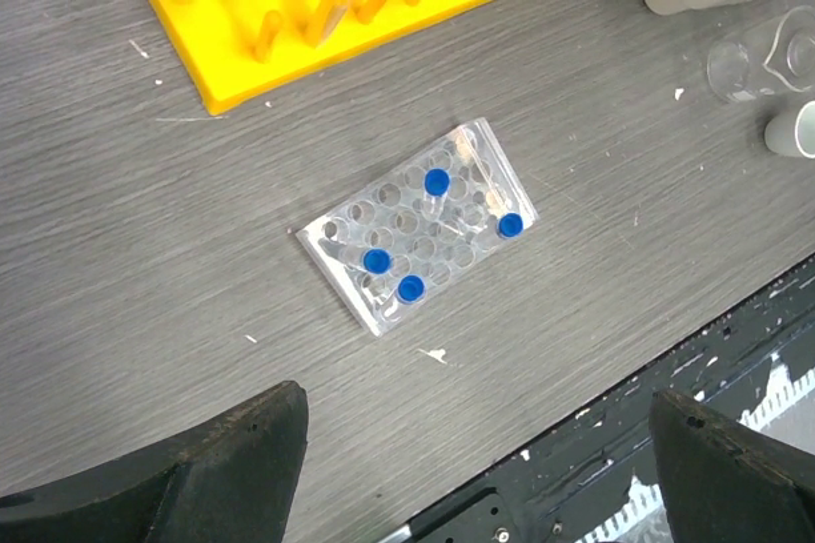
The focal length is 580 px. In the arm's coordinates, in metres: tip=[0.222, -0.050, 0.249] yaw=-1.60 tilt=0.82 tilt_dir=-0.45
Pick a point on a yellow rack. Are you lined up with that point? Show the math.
Yellow rack: pixel (252, 43)
Where the gripper would land if lowered straight down: (329, 302)
Gap right in the picture ≈ -0.039 m
Gap up in the picture ≈ 0.145 m
Picture right, in the arm's axes = (cos(yaw), sin(yaw)) = (cos(-1.60), sin(-1.60)) = (-0.029, -1.000)
Picture up, in the arm's axes = (-sin(yaw), cos(yaw)) = (1.000, -0.029)
Move = gap right × picture right + gap up × picture up = -0.039 × (-0.029, -1.000) + 0.145 × (1.000, -0.029) = (0.146, 0.035) m
Target = tip + move = (0.222, -0.050) + (0.146, 0.035) = (0.368, -0.015) m
Length of the move = √(0.146² + 0.035²) = 0.150 m
Lined up (within 0.02 m)? 0.150 ≥ 0.02, so no
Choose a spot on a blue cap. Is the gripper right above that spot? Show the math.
Blue cap: pixel (437, 180)
Where the gripper would land if lowered straight down: (329, 302)
Gap right in the picture ≈ 0.064 m
Gap up in the picture ≈ 0.076 m
Picture right, in the arm's axes = (cos(yaw), sin(yaw)) = (cos(-1.60), sin(-1.60)) = (-0.029, -1.000)
Picture up, in the arm's axes = (-sin(yaw), cos(yaw)) = (1.000, -0.029)
Move = gap right × picture right + gap up × picture up = 0.064 × (-0.029, -1.000) + 0.076 × (1.000, -0.029) = (0.074, -0.066) m
Target = tip + move = (0.222, -0.050) + (0.074, -0.066) = (0.296, -0.116) m
Length of the move = √(0.074² + (-0.066)²) = 0.099 m
Lined up (within 0.02 m)? 0.099 ≥ 0.02, so no
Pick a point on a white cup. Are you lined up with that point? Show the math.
White cup: pixel (798, 133)
Where the gripper would land if lowered straight down: (329, 302)
Gap right in the picture ≈ 0.372 m
Gap up in the picture ≈ 0.128 m
Picture right, in the arm's axes = (cos(yaw), sin(yaw)) = (cos(-1.60), sin(-1.60)) = (-0.029, -1.000)
Picture up, in the arm's axes = (-sin(yaw), cos(yaw)) = (1.000, -0.029)
Move = gap right × picture right + gap up × picture up = 0.372 × (-0.029, -1.000) + 0.128 × (1.000, -0.029) = (0.117, -0.376) m
Target = tip + move = (0.222, -0.050) + (0.117, -0.376) = (0.339, -0.426) m
Length of the move = √(0.117² + (-0.376)²) = 0.394 m
Lined up (within 0.02 m)? 0.394 ≥ 0.02, so no
